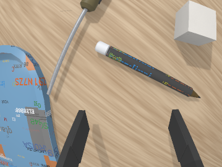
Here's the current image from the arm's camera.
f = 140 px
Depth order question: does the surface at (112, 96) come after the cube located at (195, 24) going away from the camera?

Yes.

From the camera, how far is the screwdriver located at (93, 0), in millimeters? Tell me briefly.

From the viewpoint of this photo, the screwdriver located at (93, 0) is 99 mm away.

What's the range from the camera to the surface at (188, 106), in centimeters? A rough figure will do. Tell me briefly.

The camera is separated from the surface at (188, 106) by 12 cm.

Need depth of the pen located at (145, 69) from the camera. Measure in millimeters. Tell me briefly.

In this image, the depth of the pen located at (145, 69) is roughly 106 mm.

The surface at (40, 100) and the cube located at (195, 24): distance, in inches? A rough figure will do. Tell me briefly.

The distance from the surface at (40, 100) to the cube located at (195, 24) is 6 in.

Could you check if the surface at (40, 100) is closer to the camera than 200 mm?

Yes.

